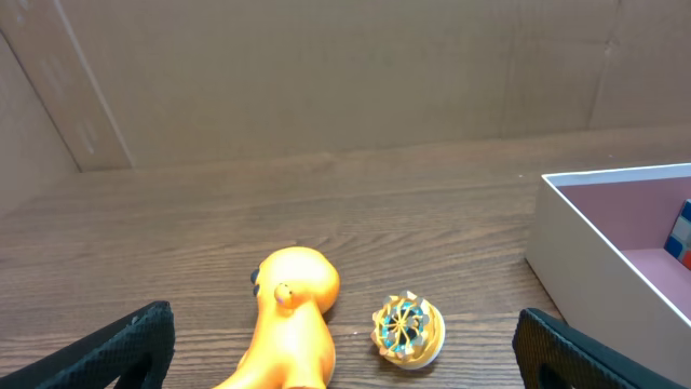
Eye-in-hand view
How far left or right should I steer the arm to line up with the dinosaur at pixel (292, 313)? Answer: 1.4 inches to the left
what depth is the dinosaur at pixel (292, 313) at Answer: 9.0 inches
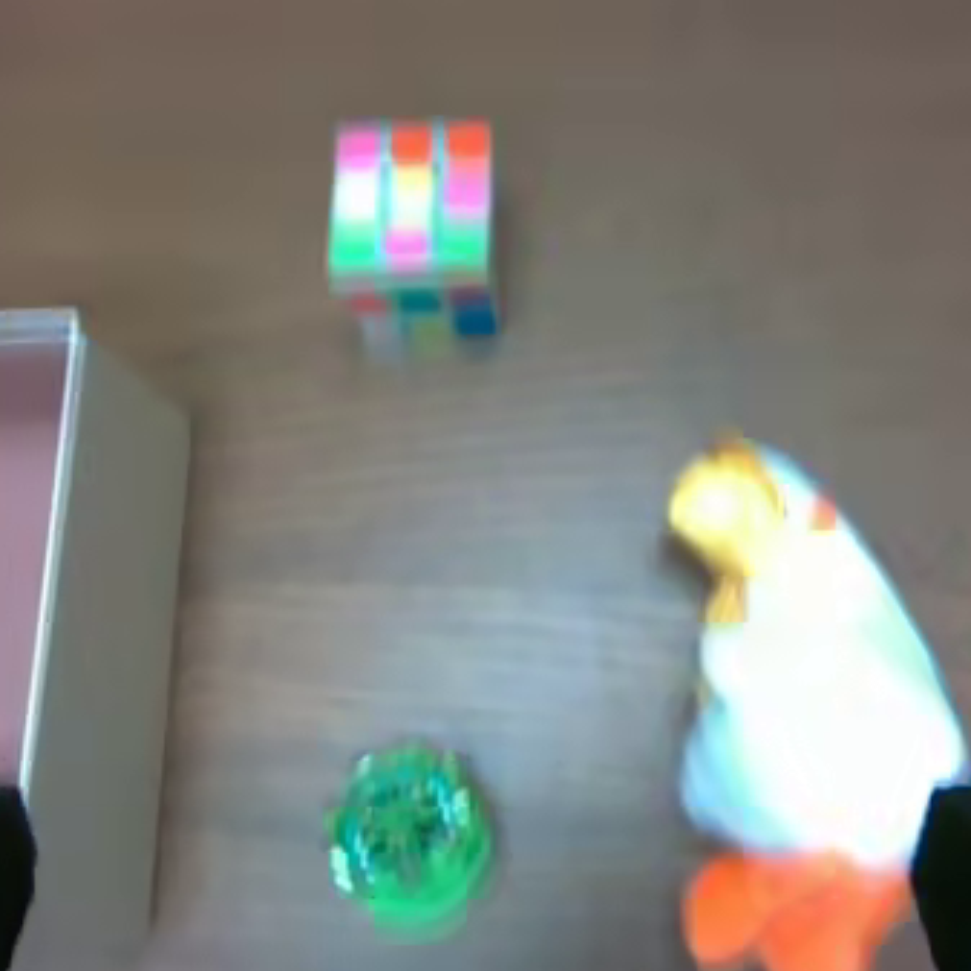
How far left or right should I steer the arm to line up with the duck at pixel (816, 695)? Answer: 4.0 inches to the right
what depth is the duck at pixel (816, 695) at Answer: 10.5 inches
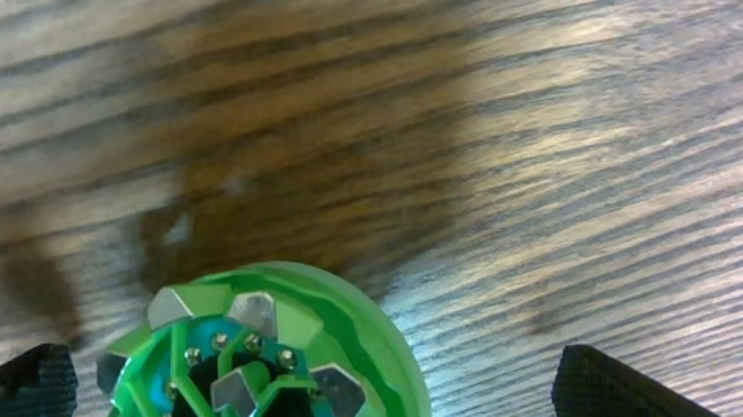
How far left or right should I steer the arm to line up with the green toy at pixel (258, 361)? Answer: 0.3 inches to the left
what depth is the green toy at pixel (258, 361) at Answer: 2.9 inches
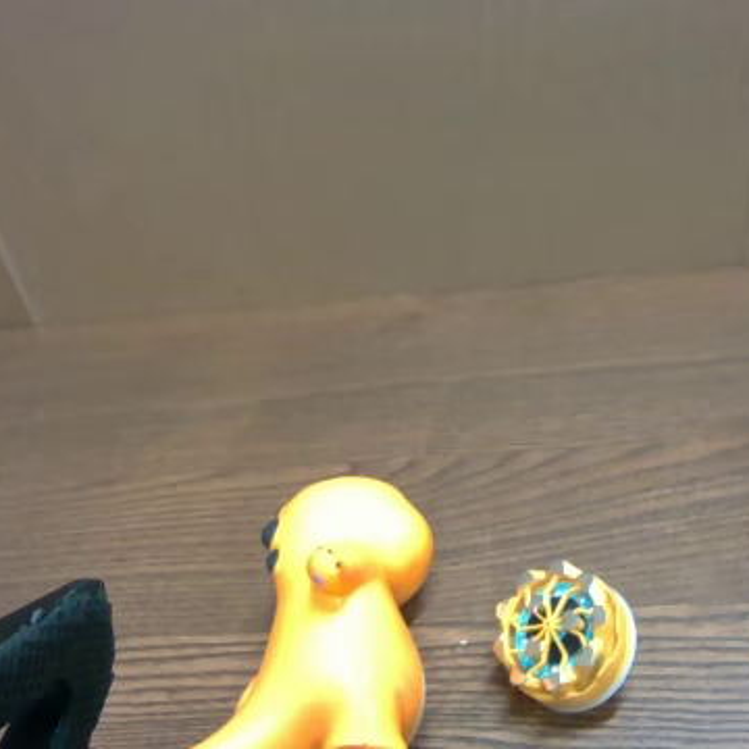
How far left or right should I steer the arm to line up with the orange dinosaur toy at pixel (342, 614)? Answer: 1.3 inches to the left
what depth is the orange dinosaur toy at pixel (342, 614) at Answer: 8.8 inches
